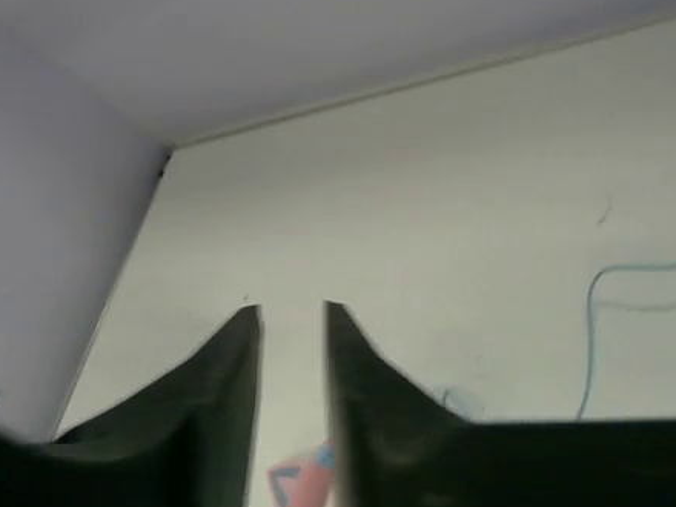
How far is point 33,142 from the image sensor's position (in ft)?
2.71

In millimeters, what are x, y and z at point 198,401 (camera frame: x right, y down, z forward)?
(-20, 21, 87)

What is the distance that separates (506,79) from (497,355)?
284 millimetres

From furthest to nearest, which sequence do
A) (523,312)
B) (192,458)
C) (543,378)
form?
1. (523,312)
2. (543,378)
3. (192,458)

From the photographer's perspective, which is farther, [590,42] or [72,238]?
[72,238]

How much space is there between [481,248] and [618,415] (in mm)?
175

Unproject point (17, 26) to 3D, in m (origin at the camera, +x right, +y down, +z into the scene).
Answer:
(-0.439, -0.311, 0.802)

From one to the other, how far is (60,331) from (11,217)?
17.5 centimetres

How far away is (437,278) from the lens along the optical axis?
20.80 inches

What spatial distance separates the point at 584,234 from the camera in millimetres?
468

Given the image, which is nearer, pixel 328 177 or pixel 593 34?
pixel 593 34

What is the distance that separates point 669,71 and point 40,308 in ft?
2.61

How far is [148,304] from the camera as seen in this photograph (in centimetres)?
77.2

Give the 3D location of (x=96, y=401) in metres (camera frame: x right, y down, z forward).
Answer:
(-0.298, 0.182, 0.737)

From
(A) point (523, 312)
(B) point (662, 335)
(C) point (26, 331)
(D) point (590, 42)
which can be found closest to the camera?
(B) point (662, 335)

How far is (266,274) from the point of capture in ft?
2.18

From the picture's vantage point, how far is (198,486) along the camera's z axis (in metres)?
0.09

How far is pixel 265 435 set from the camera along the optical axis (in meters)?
0.56

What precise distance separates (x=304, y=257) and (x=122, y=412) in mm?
559

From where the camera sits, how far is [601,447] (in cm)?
3.3

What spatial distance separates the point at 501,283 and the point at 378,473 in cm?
45.2

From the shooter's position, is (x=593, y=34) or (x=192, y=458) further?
(x=593, y=34)

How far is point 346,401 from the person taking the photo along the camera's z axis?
0.297 ft
